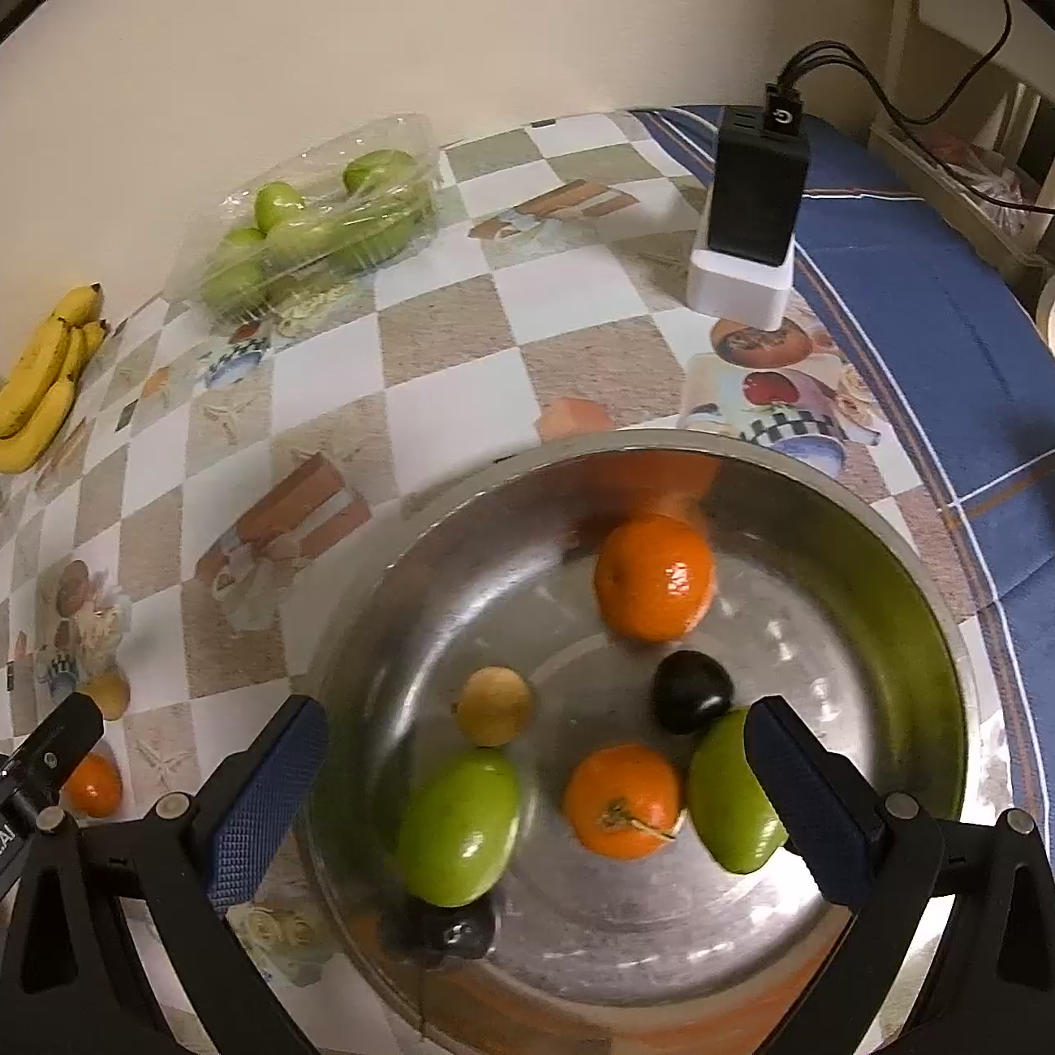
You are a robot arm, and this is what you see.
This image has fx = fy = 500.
Prompt: If some code reports x(the orange seen at (x=654, y=576)) < x(the small yellow fruit seen at (x=492, y=708)) for this photo, which way across the image, left or right, does its x-axis run?
Response: left

Prompt: Sliding the small yellow fruit seen at (x=492, y=708) toward the orange seen at (x=654, y=576)? Push it left or right, as the camera sees it?
Response: right

